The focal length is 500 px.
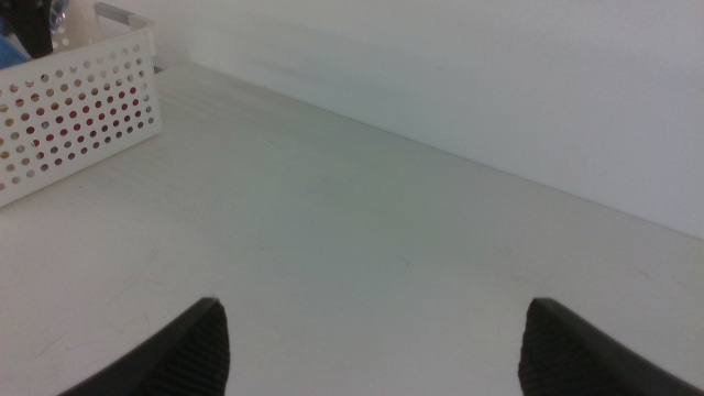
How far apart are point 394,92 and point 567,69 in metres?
0.23

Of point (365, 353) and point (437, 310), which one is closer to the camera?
point (365, 353)

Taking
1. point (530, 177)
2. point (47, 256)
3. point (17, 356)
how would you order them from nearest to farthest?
point (17, 356)
point (47, 256)
point (530, 177)

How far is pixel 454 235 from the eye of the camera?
21.22 inches

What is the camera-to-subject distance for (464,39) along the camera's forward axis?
59.1cm

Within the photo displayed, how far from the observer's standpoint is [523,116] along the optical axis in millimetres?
596

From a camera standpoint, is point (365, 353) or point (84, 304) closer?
point (365, 353)

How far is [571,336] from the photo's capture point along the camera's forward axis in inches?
3.76

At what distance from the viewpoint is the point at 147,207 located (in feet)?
1.85

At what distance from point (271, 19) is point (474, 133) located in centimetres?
35.4

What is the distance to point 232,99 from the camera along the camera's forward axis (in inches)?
30.75

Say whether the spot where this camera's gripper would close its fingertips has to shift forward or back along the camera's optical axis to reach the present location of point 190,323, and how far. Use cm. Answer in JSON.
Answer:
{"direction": "back", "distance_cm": 2.0}

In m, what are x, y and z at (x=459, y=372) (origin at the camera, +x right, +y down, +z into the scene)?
(0.087, 0.141, 0.403)

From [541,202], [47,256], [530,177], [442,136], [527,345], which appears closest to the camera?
[527,345]

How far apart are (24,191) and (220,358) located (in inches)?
21.91

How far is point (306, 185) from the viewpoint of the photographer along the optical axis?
60.4 centimetres

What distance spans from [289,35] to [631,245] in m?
0.53

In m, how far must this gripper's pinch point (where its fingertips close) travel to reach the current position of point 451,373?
0.31

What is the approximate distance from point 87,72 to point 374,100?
362 mm

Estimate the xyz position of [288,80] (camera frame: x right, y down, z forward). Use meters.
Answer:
(-0.101, -0.186, 0.795)

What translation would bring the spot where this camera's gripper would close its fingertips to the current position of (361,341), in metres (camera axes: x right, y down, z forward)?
(0.001, 0.092, 0.308)

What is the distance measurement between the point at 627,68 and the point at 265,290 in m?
0.42

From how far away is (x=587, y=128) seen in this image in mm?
560

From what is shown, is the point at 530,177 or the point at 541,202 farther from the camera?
the point at 530,177

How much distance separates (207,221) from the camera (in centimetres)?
54.6

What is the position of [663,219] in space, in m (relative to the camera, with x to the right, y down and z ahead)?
(0.350, 0.025, 0.561)

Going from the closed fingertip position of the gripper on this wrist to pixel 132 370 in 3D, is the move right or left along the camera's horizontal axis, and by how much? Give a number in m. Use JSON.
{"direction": "left", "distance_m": 0.043}
